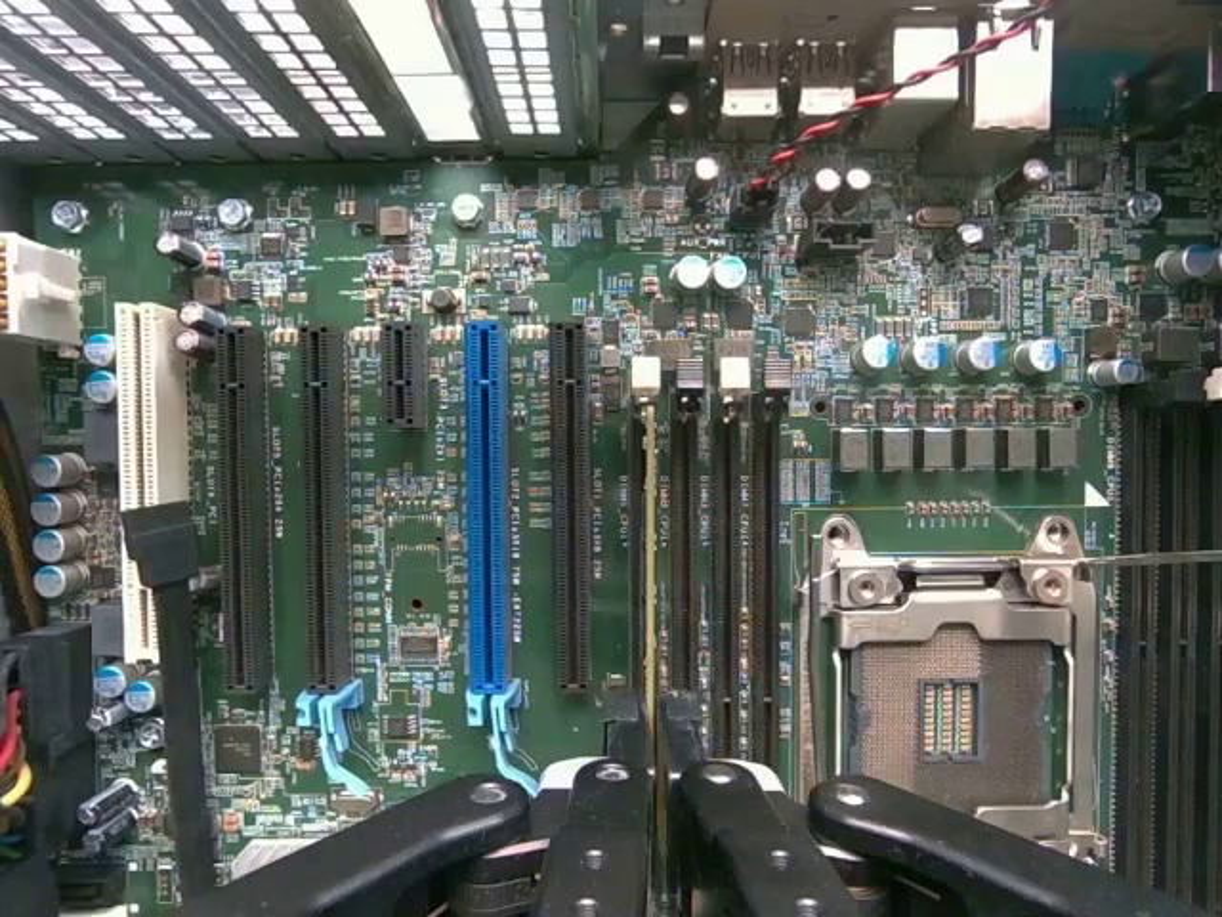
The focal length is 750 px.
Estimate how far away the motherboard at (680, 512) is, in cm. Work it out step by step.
True span ≈ 26.5 cm
Edges: (86, 541), (1120, 491)
Span in pixels = √((1120 − 86)² + (541 − 491)²) = 1035 px
Distance from the camera = focal length × true span ÷ span in pixels = 750 × 26.5 ÷ 1035 = 19.2 cm
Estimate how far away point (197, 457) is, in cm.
19.0
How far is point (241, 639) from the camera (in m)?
0.186
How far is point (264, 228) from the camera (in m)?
0.189
